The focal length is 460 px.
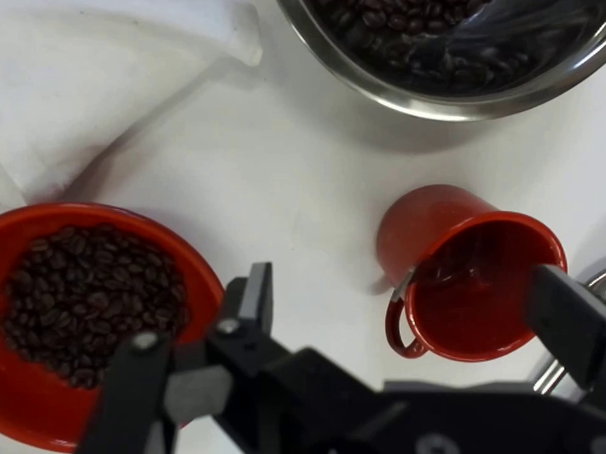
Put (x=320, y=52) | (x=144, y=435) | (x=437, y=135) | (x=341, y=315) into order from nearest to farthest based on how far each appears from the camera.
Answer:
(x=144, y=435) < (x=320, y=52) < (x=437, y=135) < (x=341, y=315)

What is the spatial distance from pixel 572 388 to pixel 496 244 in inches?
6.93

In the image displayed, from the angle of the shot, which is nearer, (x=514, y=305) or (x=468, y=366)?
(x=514, y=305)

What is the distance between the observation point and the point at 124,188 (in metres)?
0.285

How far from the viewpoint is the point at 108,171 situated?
28.0 cm

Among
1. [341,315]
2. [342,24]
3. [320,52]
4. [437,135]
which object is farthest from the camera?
[341,315]

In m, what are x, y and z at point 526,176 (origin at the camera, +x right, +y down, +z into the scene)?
(0.152, -0.035, 0.313)

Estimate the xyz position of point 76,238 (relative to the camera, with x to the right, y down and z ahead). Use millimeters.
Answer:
(-134, 7, 277)

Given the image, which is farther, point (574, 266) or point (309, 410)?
point (574, 266)

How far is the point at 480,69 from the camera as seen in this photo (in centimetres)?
25.2

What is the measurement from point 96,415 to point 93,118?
0.612 ft

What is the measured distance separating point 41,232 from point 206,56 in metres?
0.141

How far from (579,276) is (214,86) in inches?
11.50

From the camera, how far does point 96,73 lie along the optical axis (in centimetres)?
22.5

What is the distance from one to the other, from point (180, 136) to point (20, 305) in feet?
0.460

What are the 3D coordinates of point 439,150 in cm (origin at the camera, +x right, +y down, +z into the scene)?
(8.9, -5.0, 30.1)

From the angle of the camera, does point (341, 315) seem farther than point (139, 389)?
Yes

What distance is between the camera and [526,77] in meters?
0.241

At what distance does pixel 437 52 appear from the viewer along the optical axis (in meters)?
0.268

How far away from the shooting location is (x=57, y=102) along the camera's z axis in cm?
22.5

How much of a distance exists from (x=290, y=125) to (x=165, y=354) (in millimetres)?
204

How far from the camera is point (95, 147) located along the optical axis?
0.249 metres

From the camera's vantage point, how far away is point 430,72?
253 millimetres
